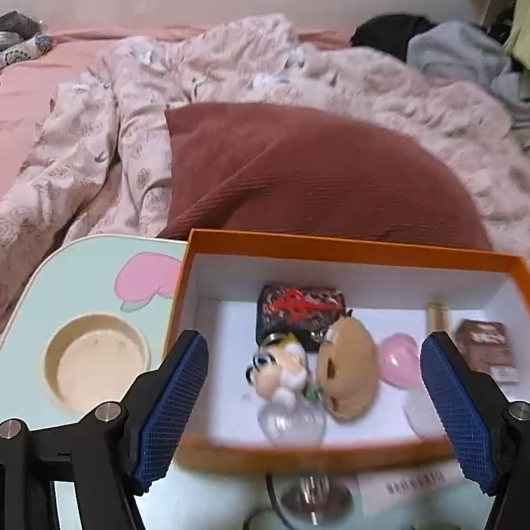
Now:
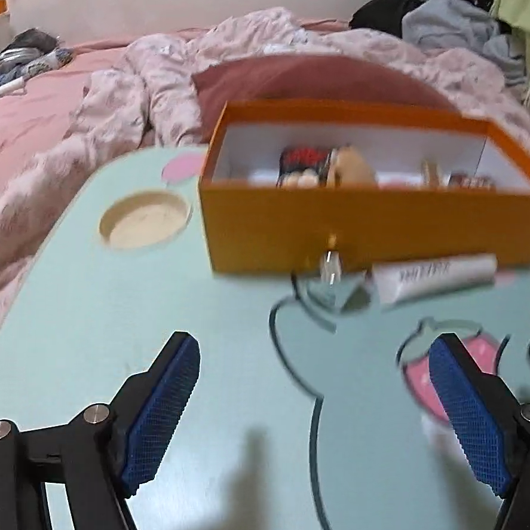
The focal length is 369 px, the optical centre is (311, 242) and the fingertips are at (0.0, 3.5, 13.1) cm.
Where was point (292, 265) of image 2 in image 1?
[267, 467]
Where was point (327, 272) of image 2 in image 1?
[308, 486]
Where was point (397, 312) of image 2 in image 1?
[377, 521]
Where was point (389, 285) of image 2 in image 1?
[374, 497]
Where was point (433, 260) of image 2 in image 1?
[424, 467]
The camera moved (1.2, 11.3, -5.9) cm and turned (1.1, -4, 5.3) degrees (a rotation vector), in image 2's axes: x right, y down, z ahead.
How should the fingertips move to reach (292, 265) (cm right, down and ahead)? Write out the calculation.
Match in image 1: (267, 467)
Lens distortion: too large to triangulate
Estimated depth ≈ 22.4 cm
Right of the camera = (x - centre x) · depth / focal length = (292 - 311) · 22.4 / 369 = -1.2 cm
Down from the camera = (y - centre y) · depth / focal length = (265 - 242) · 22.4 / 369 = 1.4 cm
From the fingertips = (right, down, depth) - fingertips = (-1.2, 1.4, 22.4) - (0.0, 3.5, 13.1) = (-1.2, -2.1, 9.3) cm
Is that point where the fingertips would close? no
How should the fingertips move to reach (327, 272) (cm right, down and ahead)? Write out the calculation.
Match in image 1: (308, 486)
Lens distortion: too large to triangulate
Estimated depth ≈ 21.2 cm
Right of the camera = (x - centre x) · depth / focal length = (327 - 311) · 21.2 / 369 = 0.9 cm
Down from the camera = (y - centre y) · depth / focal length = (272 - 242) · 21.2 / 369 = 1.7 cm
From the fingertips = (right, down, depth) - fingertips = (0.9, 1.7, 21.2) - (0.0, 3.5, 13.1) = (0.9, -1.8, 8.1) cm
Is that point where the fingertips would close? no
